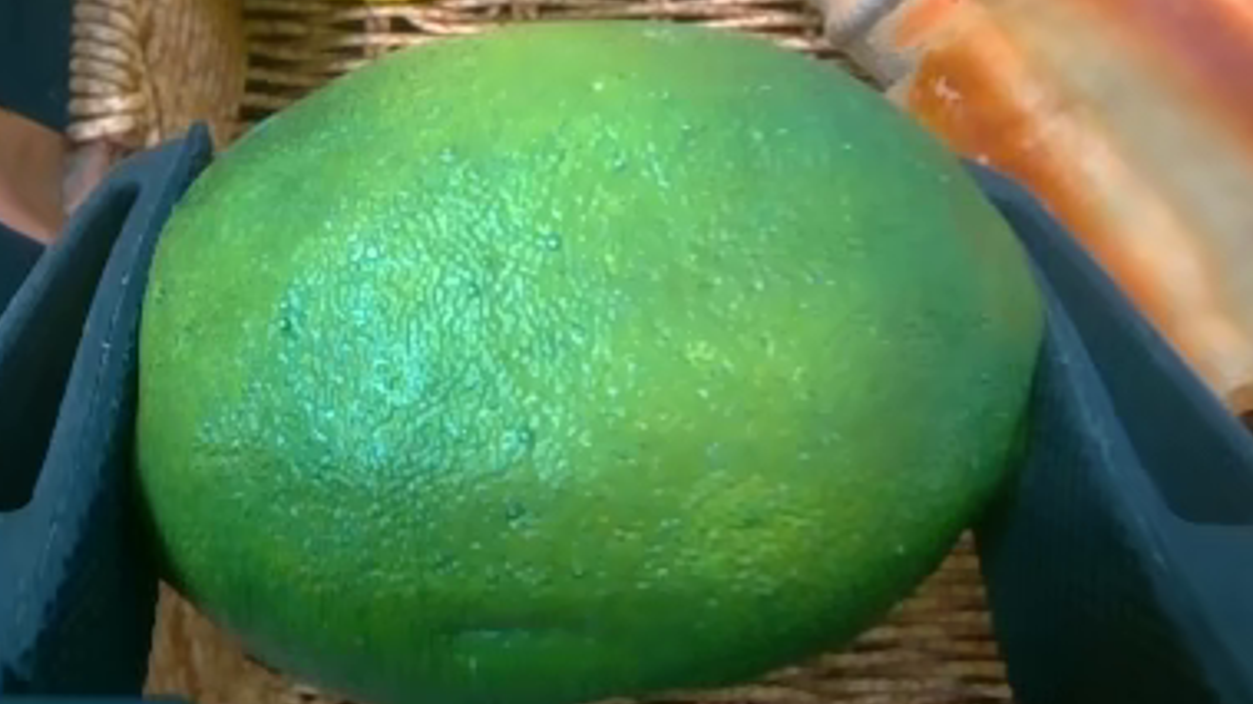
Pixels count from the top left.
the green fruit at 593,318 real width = 74 mm.
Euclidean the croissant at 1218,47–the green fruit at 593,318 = 107 mm.
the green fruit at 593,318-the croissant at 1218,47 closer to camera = The green fruit.
